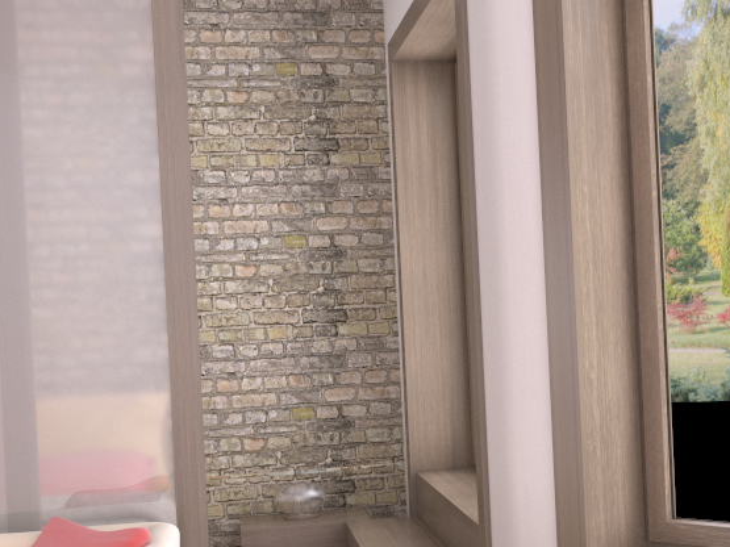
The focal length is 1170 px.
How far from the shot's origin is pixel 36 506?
3.90m

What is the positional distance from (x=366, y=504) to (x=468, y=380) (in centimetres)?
101

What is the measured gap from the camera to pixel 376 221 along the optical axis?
6.91 m

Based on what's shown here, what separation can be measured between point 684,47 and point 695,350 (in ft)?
3.46

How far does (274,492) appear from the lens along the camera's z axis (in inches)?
267

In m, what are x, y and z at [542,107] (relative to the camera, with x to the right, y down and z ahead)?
(0.60, -0.56, 3.94)

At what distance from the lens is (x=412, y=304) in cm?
647

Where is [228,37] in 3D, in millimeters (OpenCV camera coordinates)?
(-775, -1351, 6856)

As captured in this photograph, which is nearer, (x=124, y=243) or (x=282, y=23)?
(x=124, y=243)

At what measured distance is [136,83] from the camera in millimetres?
3984

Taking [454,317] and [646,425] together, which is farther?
[454,317]

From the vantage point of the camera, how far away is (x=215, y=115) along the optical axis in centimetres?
683

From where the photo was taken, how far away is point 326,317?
686cm

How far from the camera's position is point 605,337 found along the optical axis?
398cm

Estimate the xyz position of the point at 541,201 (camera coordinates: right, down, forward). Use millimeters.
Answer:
(605, -247, 3978)

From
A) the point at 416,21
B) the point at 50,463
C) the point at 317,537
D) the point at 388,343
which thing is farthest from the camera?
the point at 388,343

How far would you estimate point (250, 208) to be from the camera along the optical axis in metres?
6.83

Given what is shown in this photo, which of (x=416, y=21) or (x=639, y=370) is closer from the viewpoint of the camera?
(x=639, y=370)

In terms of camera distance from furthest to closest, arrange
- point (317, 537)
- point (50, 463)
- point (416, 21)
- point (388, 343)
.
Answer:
1. point (388, 343)
2. point (317, 537)
3. point (416, 21)
4. point (50, 463)

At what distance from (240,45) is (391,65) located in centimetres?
94

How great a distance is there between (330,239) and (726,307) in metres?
3.33

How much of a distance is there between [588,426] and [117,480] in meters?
1.57

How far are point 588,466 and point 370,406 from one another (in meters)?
3.10
